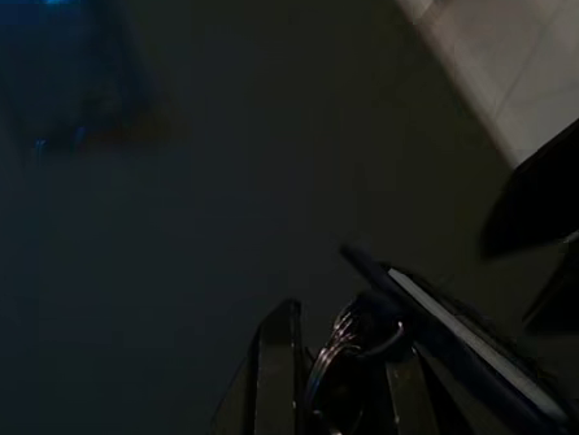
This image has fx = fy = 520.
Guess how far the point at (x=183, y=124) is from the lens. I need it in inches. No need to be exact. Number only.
10

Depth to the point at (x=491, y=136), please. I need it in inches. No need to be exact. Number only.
15

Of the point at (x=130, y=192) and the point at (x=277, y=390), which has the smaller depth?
point at (x=277, y=390)

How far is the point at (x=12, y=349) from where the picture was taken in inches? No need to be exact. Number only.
8

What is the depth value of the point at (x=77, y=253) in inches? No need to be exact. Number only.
9

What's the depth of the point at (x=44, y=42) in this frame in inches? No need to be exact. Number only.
9

